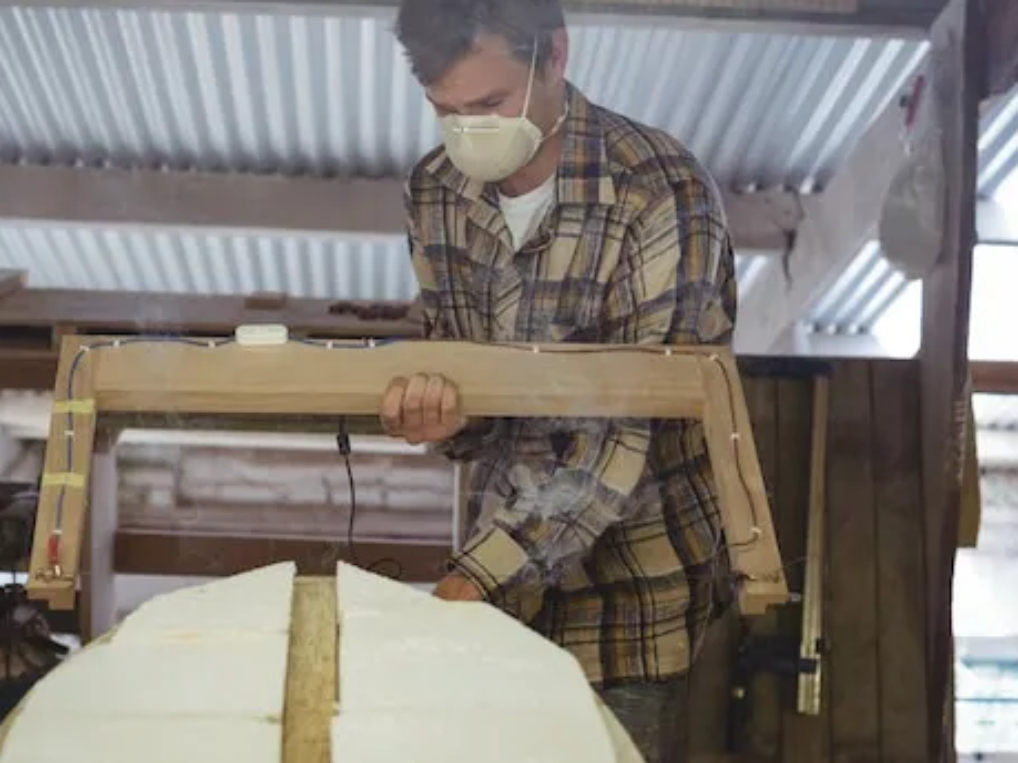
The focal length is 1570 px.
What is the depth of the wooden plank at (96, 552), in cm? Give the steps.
Endpoints: (101, 439), (97, 638)
True size ~ 33.6 cm
Apparent size = sqrt((101 - 97)**2 + (638 - 439)**2) = 199 px
Distance from the camera = focal length * true size / apparent size = 1570 * 33.6 / 199 = 265.1 cm
